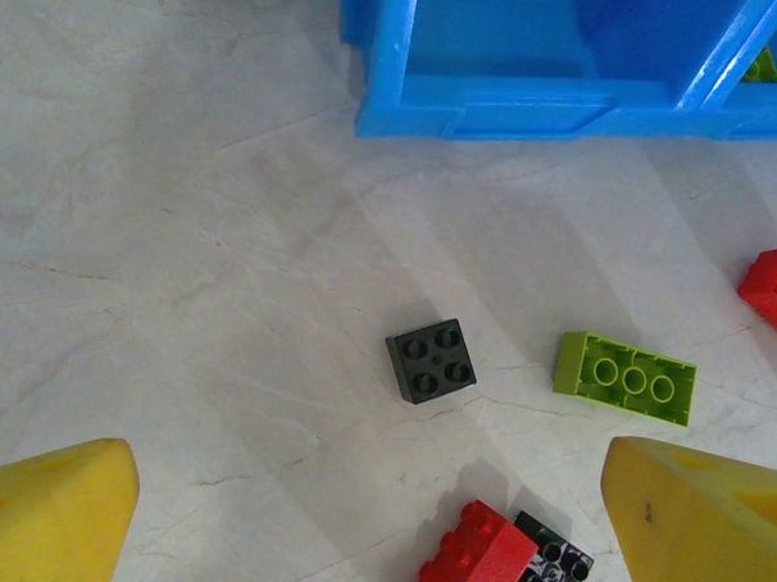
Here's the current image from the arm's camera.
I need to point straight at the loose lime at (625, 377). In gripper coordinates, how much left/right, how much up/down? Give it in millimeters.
131 millimeters to the right, 84 millimeters down
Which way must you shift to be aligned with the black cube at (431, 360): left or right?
right
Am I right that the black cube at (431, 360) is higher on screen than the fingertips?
yes
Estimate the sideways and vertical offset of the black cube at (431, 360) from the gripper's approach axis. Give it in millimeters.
30 millimeters to the right, 61 millimeters down
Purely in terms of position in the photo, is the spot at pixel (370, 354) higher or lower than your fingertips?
higher
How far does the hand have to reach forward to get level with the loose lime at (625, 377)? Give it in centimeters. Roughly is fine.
14 centimeters
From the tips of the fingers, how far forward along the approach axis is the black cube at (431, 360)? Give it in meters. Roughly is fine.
0.12 meters
